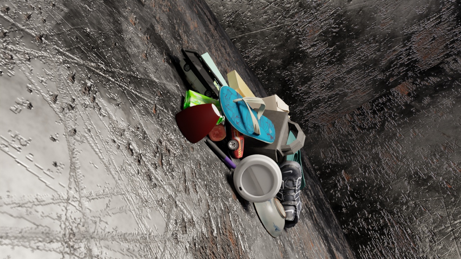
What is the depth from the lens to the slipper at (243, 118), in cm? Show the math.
Opposite edges: (221, 87), (273, 142)
Physical size parallel to the image plane ≈ 22.4 cm
Apparent size = √((273 - 221)² + (142 - 87)²) = 76 px
Focal length ≈ 330 px
Depth = focal length × physical size / apparent size = 330 × 22.4 / 76 = 97.3 cm
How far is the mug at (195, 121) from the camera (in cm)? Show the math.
Opposite edges: (180, 132), (217, 109)
Physical size parallel to the image plane ≈ 10.8 cm
Apparent size = √((217 - 180)² + (132 - 109)²) = 44 px
Depth = focal length × physical size / apparent size = 330 × 10.8 / 44 = 81.0 cm
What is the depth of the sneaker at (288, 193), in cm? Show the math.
Opposite edges: (289, 160), (288, 227)
Physical size parallel to the image plane ≈ 22.9 cm
Apparent size = √((289 - 288)² + (227 - 160)²) = 67 px
Depth = focal length × physical size / apparent size = 330 × 22.9 / 67 = 112.8 cm
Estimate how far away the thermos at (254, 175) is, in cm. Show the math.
Opposite edges: (233, 178), (282, 178)
Physical size parallel to the image plane ≈ 14.5 cm
Apparent size = 282 - 233 = 49 px
Depth = focal length × physical size / apparent size = 330 × 14.5 / 49 = 97.7 cm
